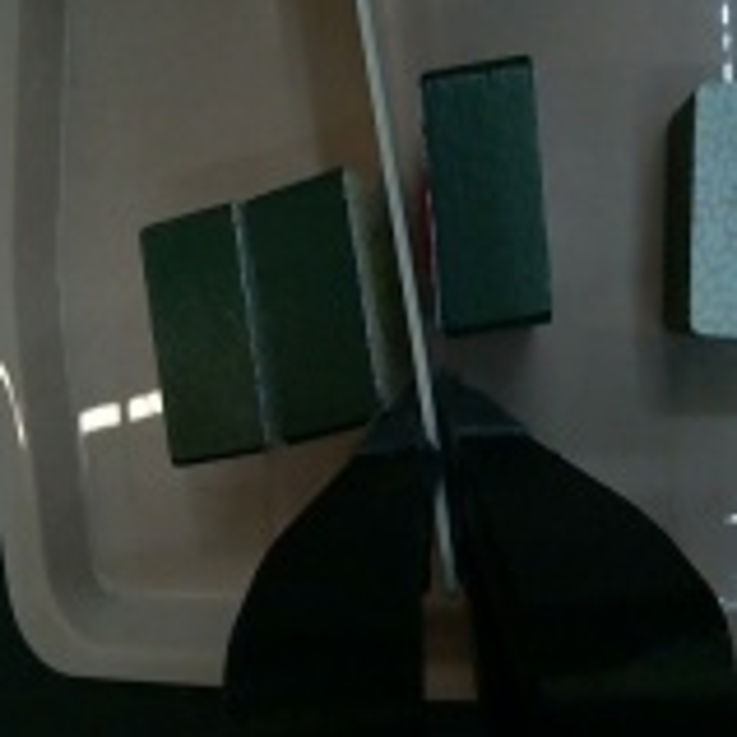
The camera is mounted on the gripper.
Depth check: which is nearer the camera, the point at [122, 641] or the point at [479, 155]? Reply in plain English.
The point at [479, 155] is closest.
Distance, the point at [81, 285] to the point at [71, 192], in meters? Reply in plain English.
~0.018 metres
Work out how far the point at [252, 20] is from the camera's viewpoint. Use meters. Reply in plain English.
Maybe 0.177 metres.
Estimate the distance from the camera to the point at [71, 192]. Use meters. Reply in plain English.
It's 0.188 metres away.
What is the Euclidean distance between the point at [252, 20] and the point at [122, 641], in meters? Reply in plain English.
Around 0.119 metres, point to point.
Which one is farther, camera-wise: the point at [81, 285] or the point at [623, 697]? Reply in plain English.
The point at [81, 285].
Depth estimate for the point at [76, 498], please. Use meters. Reply in plain English.
About 0.189 metres.
Can you measure the point at [479, 155] to the point at [623, 697], in meters? Reply in plain English.
Roughly 0.080 metres in a straight line.
